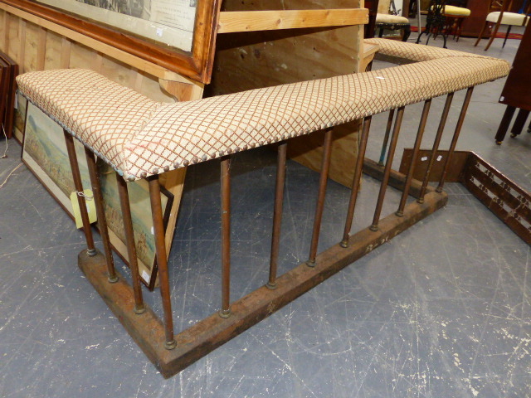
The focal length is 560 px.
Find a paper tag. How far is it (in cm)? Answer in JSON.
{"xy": [88, 207], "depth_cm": 157.7}
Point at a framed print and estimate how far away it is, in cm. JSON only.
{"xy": [62, 185], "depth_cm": 175.9}
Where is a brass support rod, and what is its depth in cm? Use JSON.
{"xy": [161, 259], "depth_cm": 113.1}
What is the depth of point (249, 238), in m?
1.69
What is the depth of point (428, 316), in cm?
144.0
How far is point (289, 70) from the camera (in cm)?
191.3
